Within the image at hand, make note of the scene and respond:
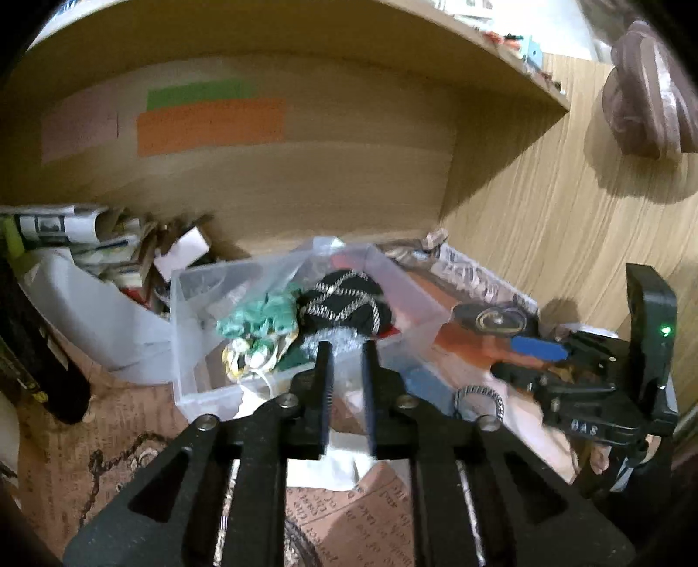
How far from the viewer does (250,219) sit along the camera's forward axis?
1.220 ft

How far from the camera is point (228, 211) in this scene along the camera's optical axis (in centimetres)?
34.9

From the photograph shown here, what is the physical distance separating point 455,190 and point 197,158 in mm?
445

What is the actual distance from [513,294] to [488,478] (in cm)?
42.0

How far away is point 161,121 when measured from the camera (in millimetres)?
231

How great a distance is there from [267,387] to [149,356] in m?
0.177

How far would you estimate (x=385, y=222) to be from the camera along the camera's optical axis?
48.4 cm

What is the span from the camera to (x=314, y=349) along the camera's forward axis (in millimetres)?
259

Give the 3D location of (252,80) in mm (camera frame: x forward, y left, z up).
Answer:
(255, 124, 261)

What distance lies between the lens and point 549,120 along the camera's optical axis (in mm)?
252

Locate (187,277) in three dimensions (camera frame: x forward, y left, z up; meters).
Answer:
(0.256, 0.176, 0.007)

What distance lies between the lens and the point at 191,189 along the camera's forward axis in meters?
0.305

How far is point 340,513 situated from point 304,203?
392 mm

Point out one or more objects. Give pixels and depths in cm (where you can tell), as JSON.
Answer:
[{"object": "chain", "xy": [118, 454]}, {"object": "clear plastic bin", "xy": [192, 384]}, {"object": "white cloth pouch", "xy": [327, 467], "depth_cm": 17.2}, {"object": "dark bottle", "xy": [39, 371]}]

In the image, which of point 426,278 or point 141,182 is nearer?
point 141,182

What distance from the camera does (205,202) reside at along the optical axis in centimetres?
32.6

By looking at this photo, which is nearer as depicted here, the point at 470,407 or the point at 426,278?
the point at 470,407

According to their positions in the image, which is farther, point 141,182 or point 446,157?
point 446,157
